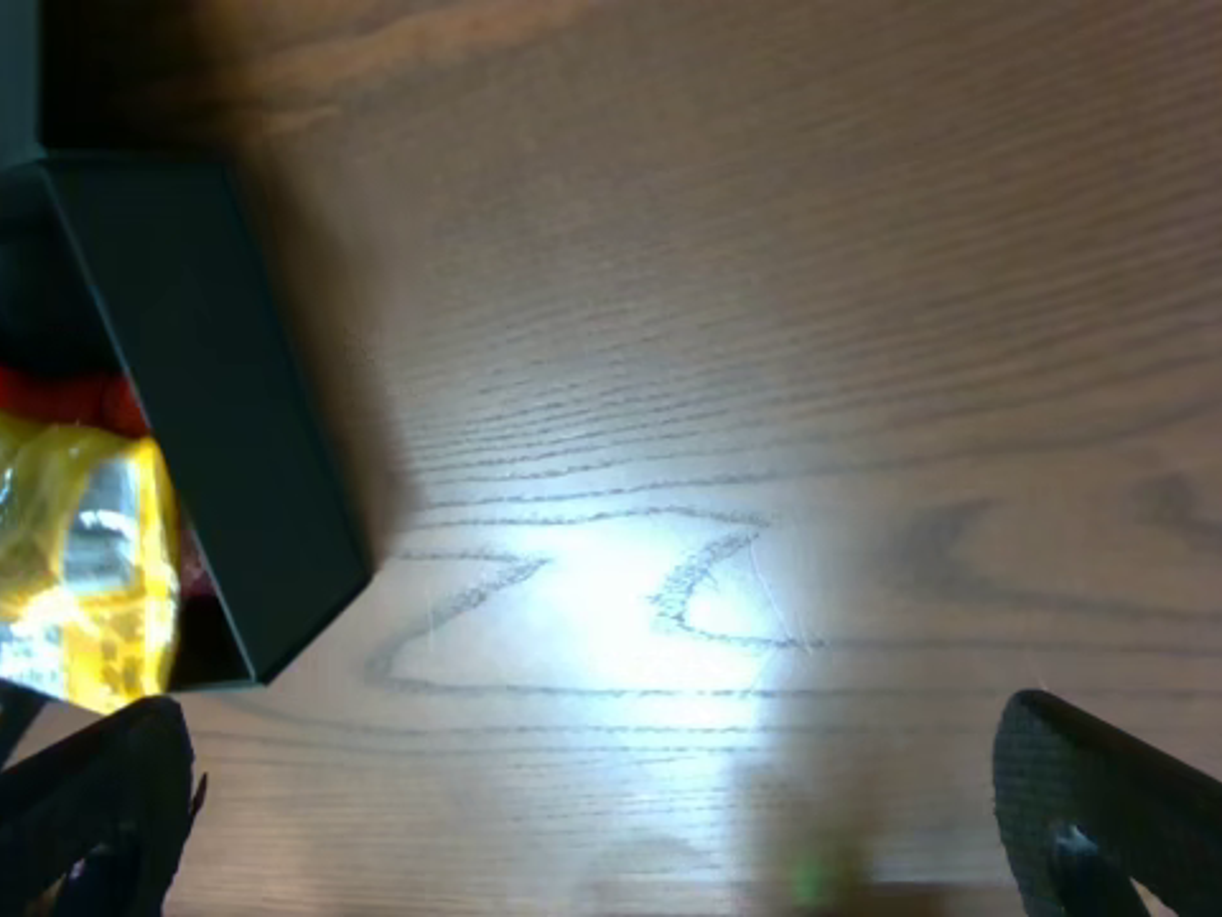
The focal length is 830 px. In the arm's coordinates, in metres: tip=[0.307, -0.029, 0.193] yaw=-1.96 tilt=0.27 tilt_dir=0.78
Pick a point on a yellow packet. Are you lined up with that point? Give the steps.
Yellow packet: pixel (31, 589)
Where the gripper would land: (731, 369)
Offset right in the picture ≈ -0.217 m
Offset up in the picture ≈ -0.066 m
Picture right, in the arm's axes = (cos(yaw), sin(yaw)) = (cos(-1.96), sin(-1.96)) = (-0.379, -0.925)
Picture up, in the arm's axes = (-sin(yaw), cos(yaw)) = (0.925, -0.379)
Move = offset right × picture right + offset up × picture up = -0.217 × (-0.379, -0.925) + (-0.066) × (0.925, -0.379) = (0.021, 0.226) m
Target = tip + move = (0.307, -0.029) + (0.021, 0.226) = (0.328, 0.197) m
Distance to move = √(0.021² + 0.226²) = 0.227 m
Lined up (within 0.02 m)? 0.227 ≥ 0.02, so no
